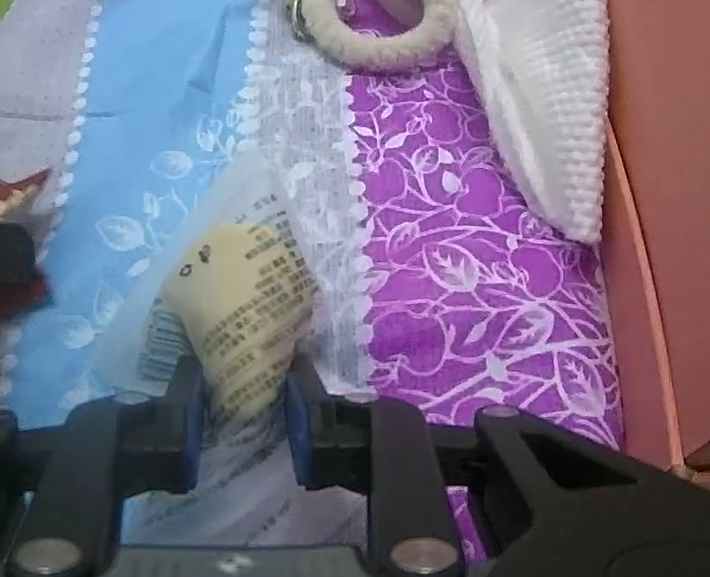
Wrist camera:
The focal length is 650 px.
**Question:** the depth at point (704, 136)? Report lengths in cm. Return JSON.
**Answer:** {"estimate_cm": 12.7}

**Question:** the depth at point (316, 510)? Report lengths in cm. Return JSON.
**Answer:** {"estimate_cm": 15.6}

**Question:** the depth at point (659, 61)? Report lengths in cm. Return JSON.
**Answer:** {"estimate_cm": 14.6}

**Question:** the depth at point (481, 230)? Report lengths in cm. Return JSON.
**Answer:** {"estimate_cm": 19.7}

**Question:** the depth at point (612, 381)? Report lengths in cm. Return JSON.
**Answer:** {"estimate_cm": 17.0}

